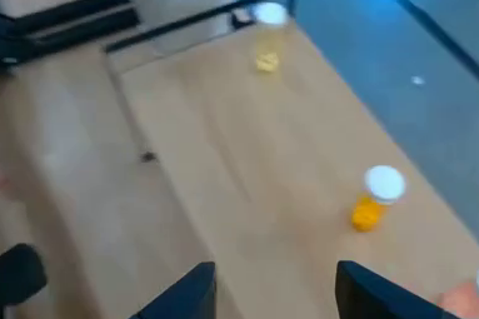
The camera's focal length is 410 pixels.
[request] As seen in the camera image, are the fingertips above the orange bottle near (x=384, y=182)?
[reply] No.
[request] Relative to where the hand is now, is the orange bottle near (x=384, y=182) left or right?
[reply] That's right.
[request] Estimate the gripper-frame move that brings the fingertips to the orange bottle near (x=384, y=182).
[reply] The gripper should go 3.3 inches to the right, 1.0 inches down and 6.7 inches forward.
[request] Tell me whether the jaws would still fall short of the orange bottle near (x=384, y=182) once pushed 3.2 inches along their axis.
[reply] yes
